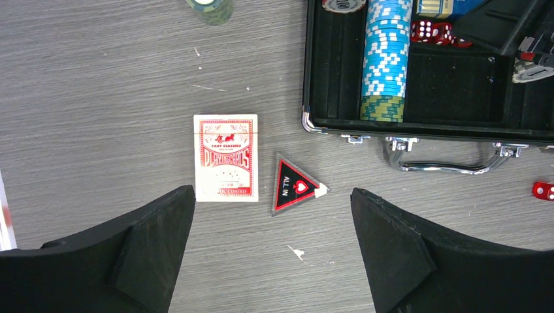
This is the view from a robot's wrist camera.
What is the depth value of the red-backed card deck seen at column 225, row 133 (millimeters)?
289 mm
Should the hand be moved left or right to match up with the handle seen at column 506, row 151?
right
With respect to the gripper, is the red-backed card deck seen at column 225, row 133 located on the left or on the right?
left
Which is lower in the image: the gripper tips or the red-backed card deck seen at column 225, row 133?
the gripper tips
